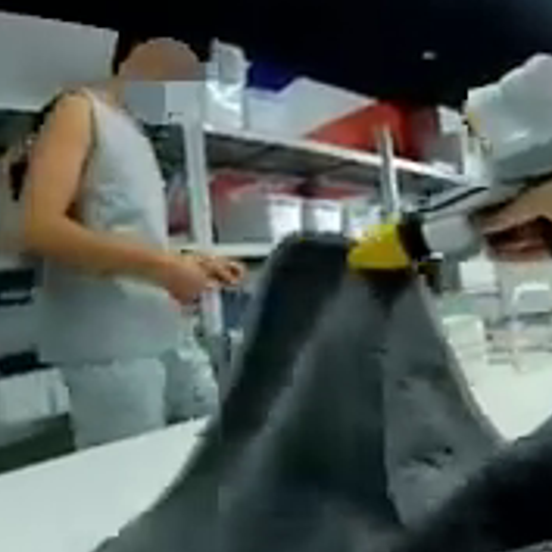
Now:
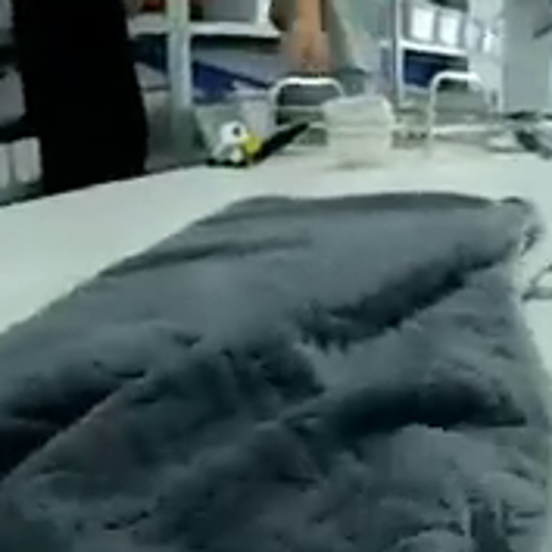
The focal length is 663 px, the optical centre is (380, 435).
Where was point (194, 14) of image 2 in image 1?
[215, 236]
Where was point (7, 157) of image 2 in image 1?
[45, 387]
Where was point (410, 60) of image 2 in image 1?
hidden
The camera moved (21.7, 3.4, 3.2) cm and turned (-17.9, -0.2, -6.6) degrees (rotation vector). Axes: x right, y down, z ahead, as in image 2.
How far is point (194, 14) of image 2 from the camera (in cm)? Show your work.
Match in image 1: (215, 236)
Lens distortion: too large to triangulate
Depth by eye ≈ 264.0 cm
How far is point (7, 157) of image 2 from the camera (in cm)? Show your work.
Match in image 1: (45, 387)
Lens distortion: too large to triangulate
Depth by eye ≈ 202.4 cm
